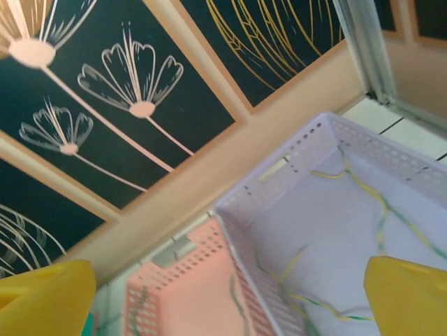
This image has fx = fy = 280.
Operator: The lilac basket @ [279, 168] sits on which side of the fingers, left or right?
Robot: right
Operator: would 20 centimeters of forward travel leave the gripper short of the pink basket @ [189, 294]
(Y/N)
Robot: Y
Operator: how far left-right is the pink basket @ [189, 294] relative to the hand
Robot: left 6.4 centimeters
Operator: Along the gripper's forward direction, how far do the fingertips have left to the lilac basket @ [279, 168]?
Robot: about 36.6 centimeters
